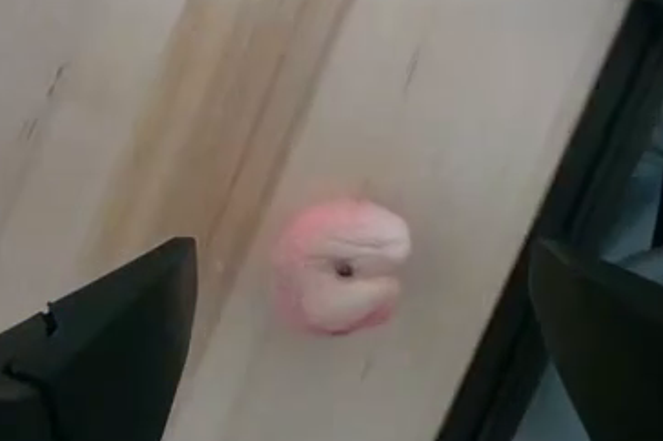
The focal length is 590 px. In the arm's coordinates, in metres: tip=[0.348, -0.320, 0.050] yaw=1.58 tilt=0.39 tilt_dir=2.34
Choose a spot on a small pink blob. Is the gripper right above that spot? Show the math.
Small pink blob: pixel (345, 265)
Going straight down, the gripper lands at: (294, 217)
Offset right in the image: about 0.014 m
Offset up in the image: about -0.013 m
Image right, in the arm's axes = (cos(yaw), sin(yaw)) = (cos(1.58), sin(1.58)) = (-0.009, 1.000)
Image up, in the arm's axes = (-sin(yaw), cos(yaw)) = (-1.000, -0.009)
Move = offset right * image right + offset up * image up = 0.014 * (-0.009, 1.000) + (-0.013) * (-1.000, -0.009) = (0.013, 0.014) m
New position = tip + move = (0.348, -0.320) + (0.013, 0.014) = (0.361, -0.306) m
Distance to move = sqrt(0.013^2 + 0.014^2) = 0.019 m
Lined up (within 0.02 m)? 0.019 < 0.02, so yes
